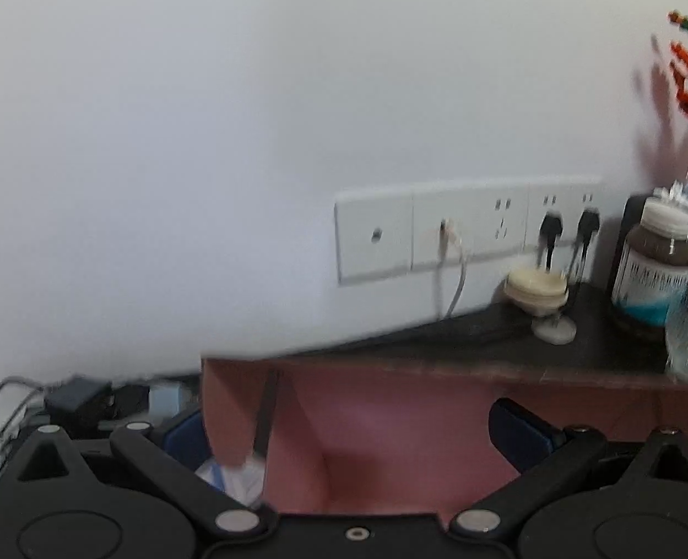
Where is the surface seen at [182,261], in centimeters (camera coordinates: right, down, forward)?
(-16.2, -1.9, 39.1)

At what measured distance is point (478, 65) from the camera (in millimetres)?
405

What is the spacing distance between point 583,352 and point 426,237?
0.748 ft

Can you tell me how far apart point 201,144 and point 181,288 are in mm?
146

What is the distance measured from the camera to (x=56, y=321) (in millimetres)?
364

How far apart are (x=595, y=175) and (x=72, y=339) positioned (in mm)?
717

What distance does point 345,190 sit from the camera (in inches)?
16.43

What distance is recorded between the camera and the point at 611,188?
53.8 centimetres

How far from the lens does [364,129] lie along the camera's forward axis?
39.8 cm

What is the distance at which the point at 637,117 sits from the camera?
50.6cm

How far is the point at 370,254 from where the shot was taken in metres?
0.449

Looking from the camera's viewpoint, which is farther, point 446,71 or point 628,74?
point 628,74

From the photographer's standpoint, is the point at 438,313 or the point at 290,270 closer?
the point at 290,270

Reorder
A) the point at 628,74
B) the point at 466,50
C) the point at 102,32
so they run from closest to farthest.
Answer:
the point at 102,32, the point at 466,50, the point at 628,74

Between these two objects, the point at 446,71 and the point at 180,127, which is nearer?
the point at 180,127

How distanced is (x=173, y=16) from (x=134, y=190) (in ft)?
0.558

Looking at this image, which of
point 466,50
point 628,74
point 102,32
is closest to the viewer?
point 102,32

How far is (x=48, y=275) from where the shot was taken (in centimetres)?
34.5

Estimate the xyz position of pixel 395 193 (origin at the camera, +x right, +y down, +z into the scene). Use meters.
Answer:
(0.054, -0.092, 0.431)

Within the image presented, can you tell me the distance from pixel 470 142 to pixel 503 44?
13.3 centimetres

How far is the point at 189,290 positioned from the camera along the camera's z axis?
404mm

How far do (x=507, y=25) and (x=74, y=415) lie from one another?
619 millimetres

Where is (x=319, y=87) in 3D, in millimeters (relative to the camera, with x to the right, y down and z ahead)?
(-24, -185, 368)
